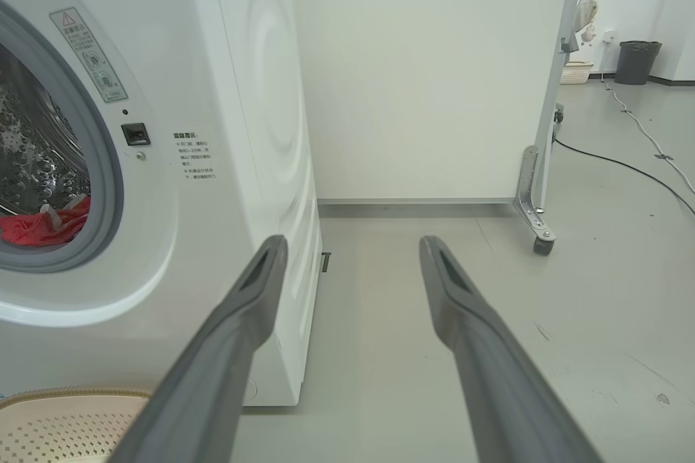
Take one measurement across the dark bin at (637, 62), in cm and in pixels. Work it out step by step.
Physical size ≈ 21.9 cm
Endpoints: (619, 59), (653, 65)
Size in pixels = √((653 - 619)² + (65 - 59)²) = 35 px
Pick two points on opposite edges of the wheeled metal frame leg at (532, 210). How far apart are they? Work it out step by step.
Physical size ≈ 24.4 cm
Endpoints: (522, 160), (541, 253)
Size in pixels = √((541 - 522)² + (253 - 160)²) = 95 px
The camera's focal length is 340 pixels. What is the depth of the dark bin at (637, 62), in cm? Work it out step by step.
Depth = focal length × physical size / size in pixels = 340 × 21.9 / 35 = 212.7 cm
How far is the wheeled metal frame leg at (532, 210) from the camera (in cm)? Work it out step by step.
Depth = focal length × physical size / size in pixels = 340 × 24.4 / 95 = 87.3 cm
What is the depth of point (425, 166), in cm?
91.7
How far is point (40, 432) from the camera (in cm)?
44.3
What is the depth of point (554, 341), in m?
0.620
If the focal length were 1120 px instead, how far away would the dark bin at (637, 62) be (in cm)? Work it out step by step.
Depth = focal length × physical size / size in pixels = 1120 × 21.9 / 35 = 700.8 cm
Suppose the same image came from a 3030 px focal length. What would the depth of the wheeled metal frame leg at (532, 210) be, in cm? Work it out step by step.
Depth = focal length × physical size / size in pixels = 3030 × 24.4 / 95 = 778.2 cm
